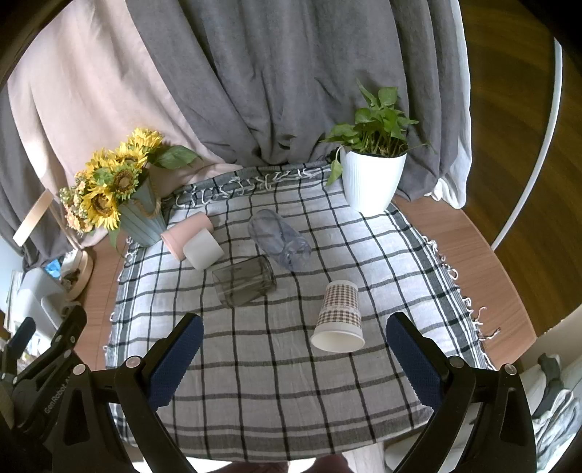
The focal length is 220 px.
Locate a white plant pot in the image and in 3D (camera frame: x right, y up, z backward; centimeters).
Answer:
(372, 181), at (15.3, 13.3, -40.6)

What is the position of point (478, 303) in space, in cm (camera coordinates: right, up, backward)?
(35.6, -10.3, -31.5)

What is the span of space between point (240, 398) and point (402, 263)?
0.365 meters

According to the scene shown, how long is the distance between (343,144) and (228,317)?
37.9cm

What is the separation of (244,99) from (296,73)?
0.436 ft

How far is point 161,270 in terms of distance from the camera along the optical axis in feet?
1.442

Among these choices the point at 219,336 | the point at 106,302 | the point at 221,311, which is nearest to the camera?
the point at 219,336

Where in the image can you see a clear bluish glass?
(278,239)

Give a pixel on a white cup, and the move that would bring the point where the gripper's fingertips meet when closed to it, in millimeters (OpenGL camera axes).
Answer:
[203,249], offset (-172, 37, -269)

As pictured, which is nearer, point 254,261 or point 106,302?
point 254,261

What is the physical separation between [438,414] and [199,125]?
64.9 cm

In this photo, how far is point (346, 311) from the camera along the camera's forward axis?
0.287 metres

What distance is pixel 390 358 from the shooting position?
28.8 centimetres

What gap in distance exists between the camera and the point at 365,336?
1.043ft

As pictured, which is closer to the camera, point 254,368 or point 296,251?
point 254,368

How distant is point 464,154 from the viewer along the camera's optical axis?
39.0cm

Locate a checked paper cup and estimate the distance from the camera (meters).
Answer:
(339, 316), 0.280 meters

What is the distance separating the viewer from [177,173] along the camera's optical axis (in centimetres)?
52.0

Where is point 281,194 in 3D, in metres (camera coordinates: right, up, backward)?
(-0.032, 0.139, -0.554)

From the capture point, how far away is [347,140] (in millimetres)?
360

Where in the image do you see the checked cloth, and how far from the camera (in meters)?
(276, 385), 0.283 meters

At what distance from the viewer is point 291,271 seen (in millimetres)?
409

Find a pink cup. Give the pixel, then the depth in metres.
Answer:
[187, 233], 0.422 metres
